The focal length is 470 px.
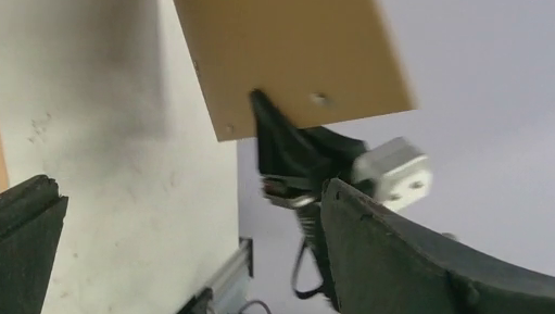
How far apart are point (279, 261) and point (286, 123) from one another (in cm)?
69.0

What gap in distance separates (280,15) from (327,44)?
0.195 feet

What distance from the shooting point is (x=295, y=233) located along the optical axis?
102.2 cm

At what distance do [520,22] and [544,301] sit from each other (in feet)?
2.872

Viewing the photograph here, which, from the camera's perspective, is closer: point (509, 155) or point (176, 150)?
point (176, 150)

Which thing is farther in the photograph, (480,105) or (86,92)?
(480,105)

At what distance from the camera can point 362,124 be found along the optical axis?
931 mm

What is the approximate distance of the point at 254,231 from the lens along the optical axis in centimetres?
105.4

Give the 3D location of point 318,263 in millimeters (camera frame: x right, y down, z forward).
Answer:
(34, 91, 419)

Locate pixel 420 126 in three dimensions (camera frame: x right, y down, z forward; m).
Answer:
(0.256, -0.057, 0.902)

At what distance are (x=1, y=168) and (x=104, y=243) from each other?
0.641ft

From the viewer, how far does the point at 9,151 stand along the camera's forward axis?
412mm

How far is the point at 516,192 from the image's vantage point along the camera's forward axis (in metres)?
0.884

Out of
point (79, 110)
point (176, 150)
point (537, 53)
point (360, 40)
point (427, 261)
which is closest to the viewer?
point (427, 261)

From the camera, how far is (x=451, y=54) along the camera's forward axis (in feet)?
2.818

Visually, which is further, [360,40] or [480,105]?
[480,105]

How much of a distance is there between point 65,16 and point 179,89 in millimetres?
264

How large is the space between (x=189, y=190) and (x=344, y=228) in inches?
26.16

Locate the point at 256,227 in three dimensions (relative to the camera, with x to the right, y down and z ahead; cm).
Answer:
(-4.9, 15.4, 104.9)

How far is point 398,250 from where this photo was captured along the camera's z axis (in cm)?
9.4

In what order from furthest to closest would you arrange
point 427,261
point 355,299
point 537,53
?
point 537,53 → point 355,299 → point 427,261

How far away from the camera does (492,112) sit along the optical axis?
864mm

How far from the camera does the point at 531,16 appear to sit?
81.5cm
